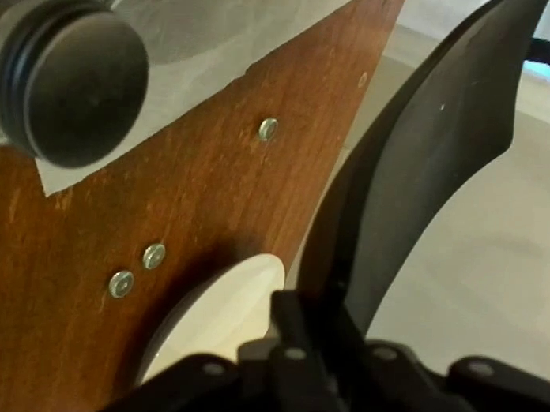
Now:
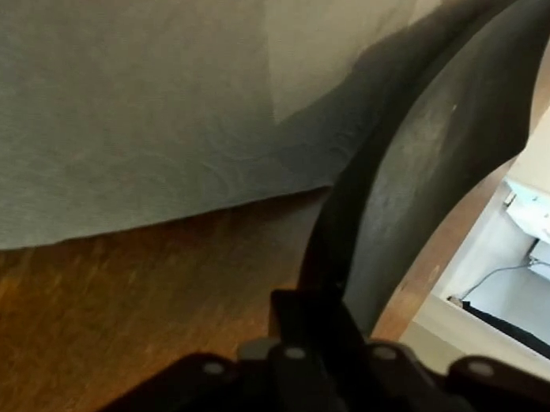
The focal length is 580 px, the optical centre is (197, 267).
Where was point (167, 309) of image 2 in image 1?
[151, 185]
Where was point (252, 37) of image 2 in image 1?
[152, 39]
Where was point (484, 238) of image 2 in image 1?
out of view
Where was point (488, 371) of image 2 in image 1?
on the gripper
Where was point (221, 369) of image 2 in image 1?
on the gripper
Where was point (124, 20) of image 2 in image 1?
hidden
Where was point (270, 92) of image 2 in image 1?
[174, 56]
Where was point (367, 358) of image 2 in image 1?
on the gripper
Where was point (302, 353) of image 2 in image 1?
on the gripper
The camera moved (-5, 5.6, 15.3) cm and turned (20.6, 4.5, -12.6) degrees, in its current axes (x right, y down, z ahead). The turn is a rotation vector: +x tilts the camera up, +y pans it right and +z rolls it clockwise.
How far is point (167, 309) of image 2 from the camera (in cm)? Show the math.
In image 1: (151, 185)
Lens distortion: small
With the camera's turn undone = (151, 185) rotated by (-20.6, -4.5, 12.6) degrees = (100, 381)
Disparity in y = 381 − 309 = 72 px
Pixels from centre = 381 − 267 = 114 px
Depth = (focal length × move down − pixels from centre × move ahead) ÷ disparity = (580 × 5.6 − 114 × 15.3) ÷ 72 = (3248 − 1744.2) ÷ 72 = 1503.8 ÷ 72 = 20.9 cm
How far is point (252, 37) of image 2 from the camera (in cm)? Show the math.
In image 1: (152, 39)
Lens distortion: small
With the camera's turn undone = (152, 39) rotated by (-20.6, -4.5, 12.6) degrees = (136, 247)
Disparity in y = 247 − 37 = 210 px
Pixels from centre = 247 − 267 = -20 px
Depth = (focal length × move down − pixels from centre × move ahead) ÷ disparity = (580 × 5.6 − (-20) × 15.3) ÷ 210 = (3248 − (-306)) ÷ 210 = 3554 ÷ 210 = 16.9 cm
